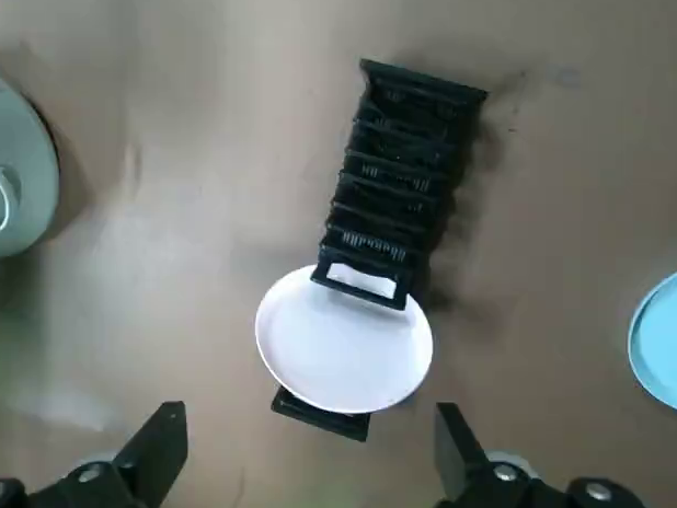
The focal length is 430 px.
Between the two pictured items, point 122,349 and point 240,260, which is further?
point 122,349

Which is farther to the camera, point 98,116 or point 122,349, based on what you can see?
point 122,349

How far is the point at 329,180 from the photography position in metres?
0.497

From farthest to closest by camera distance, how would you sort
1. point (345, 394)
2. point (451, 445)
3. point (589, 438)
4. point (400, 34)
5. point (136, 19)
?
point (589, 438) > point (136, 19) > point (400, 34) > point (345, 394) > point (451, 445)

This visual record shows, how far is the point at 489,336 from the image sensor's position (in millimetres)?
513

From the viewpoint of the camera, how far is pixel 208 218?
1.765 ft

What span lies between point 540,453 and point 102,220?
25.73 inches

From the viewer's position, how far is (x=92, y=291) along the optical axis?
60.0 cm

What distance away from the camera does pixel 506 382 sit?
0.524 meters

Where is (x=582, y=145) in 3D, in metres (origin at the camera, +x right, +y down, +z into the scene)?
(0.253, -0.113, 0.439)

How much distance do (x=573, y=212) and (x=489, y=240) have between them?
0.092m

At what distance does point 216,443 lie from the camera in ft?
2.078

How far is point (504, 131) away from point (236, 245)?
34.1 cm

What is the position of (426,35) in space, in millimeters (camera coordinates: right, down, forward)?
(91, -226, 439)

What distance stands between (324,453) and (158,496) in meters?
0.534

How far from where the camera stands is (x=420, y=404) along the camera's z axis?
1.819 ft

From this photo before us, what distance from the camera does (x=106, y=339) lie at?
24.37 inches

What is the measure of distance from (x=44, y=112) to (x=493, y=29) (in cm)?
54.8

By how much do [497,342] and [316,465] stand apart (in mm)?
319

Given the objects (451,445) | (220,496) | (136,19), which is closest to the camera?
(451,445)

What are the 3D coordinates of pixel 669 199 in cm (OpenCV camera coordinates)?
(34.3, -5.6, 43.8)

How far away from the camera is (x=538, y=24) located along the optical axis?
419mm

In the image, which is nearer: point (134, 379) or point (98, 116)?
point (98, 116)
